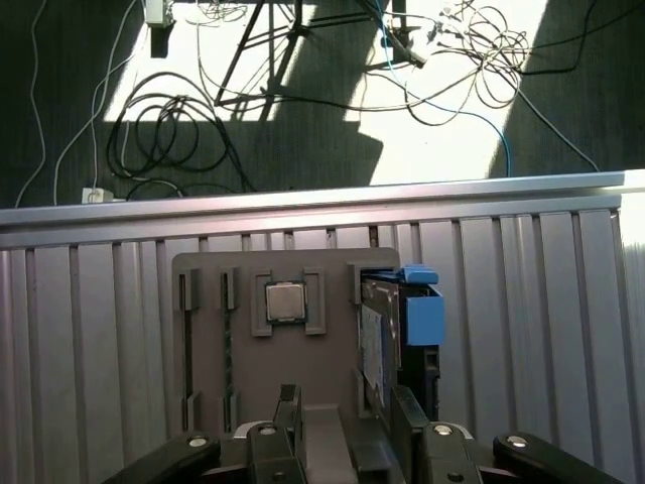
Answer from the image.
The direct distance between the processor chip @ (284, 299) and the disk @ (375, 348) works out to 10 centimetres.
For the floor @ (335, 96) versus the grey fixture tray @ (333, 373), closer to the camera is the grey fixture tray.
The distance between the camera and the processor chip @ (284, 299) comes out to 35 centimetres.
Of the disk @ (375, 348) and the blue rail @ (423, 316), the one sitting further away is the disk.
Measured from the camera, the spot at pixel (562, 126) is 126 centimetres away.
In camera coordinates, the spot at pixel (200, 255) has a depth of 36 centimetres.
